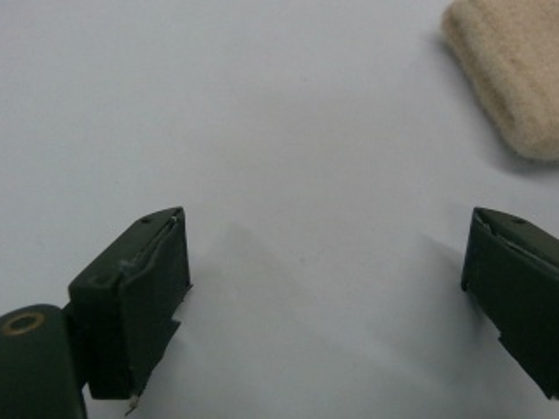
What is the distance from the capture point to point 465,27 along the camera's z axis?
13.0 centimetres

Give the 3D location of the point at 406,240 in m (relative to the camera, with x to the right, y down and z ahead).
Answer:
(0.037, 0.009, 0.110)

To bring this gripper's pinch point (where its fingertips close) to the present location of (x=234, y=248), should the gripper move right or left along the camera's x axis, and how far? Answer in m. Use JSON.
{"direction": "left", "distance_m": 0.026}

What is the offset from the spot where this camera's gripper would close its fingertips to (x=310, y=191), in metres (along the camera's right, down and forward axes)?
(-0.004, -0.012, 0.007)

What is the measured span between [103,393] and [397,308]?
7.2 centimetres

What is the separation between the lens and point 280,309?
102 mm

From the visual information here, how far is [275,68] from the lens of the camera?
14.6 cm

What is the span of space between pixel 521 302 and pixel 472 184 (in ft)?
0.19

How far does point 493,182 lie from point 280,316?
8.0cm

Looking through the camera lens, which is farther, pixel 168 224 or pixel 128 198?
pixel 128 198

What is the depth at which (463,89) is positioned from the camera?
13.8 centimetres

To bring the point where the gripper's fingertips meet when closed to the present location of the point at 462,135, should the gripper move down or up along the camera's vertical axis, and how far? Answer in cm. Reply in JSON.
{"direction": "up", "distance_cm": 3.2}

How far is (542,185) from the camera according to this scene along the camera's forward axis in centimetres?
11.8

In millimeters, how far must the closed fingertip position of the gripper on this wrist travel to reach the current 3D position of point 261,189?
24

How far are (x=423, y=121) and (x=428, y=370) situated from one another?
0.08 metres

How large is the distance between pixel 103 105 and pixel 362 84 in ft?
0.31

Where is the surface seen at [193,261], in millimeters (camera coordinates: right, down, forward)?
(-24, 15, 109)

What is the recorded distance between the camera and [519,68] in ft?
0.38

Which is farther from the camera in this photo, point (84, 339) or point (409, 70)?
point (409, 70)

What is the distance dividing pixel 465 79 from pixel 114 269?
13.7cm

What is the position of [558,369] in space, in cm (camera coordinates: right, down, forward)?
(4.7, 2.7, 6.1)

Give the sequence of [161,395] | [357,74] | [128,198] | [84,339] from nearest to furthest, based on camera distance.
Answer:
[84,339]
[161,395]
[128,198]
[357,74]

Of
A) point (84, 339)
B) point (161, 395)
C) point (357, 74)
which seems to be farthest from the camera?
point (357, 74)

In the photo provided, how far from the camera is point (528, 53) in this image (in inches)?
4.63

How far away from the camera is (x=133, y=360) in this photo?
64 millimetres

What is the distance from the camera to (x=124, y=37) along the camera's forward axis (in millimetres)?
158

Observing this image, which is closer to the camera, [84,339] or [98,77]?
[84,339]
